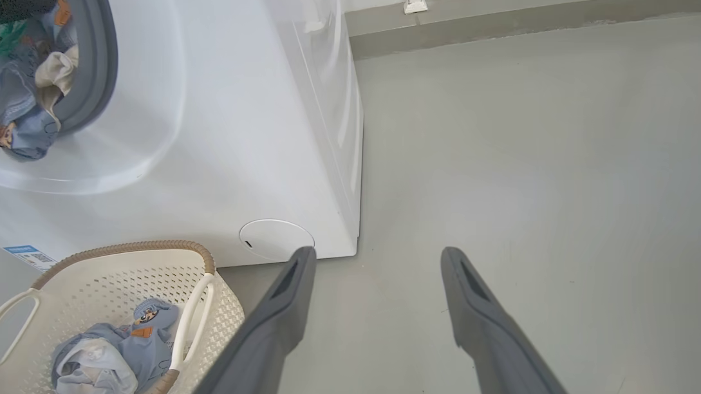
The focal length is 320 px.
distance camera to the grey floor at 568,166 ... 51.9 cm
range the basket at 130,250 to the surface at 541,340 ... 53.5 cm
closer one (the surface at 414,315, the grey gasket at 95,51) ... the grey gasket at 95,51
distance the grey gasket at 95,51 to the small blue label at 22,250 ... 42.6 cm
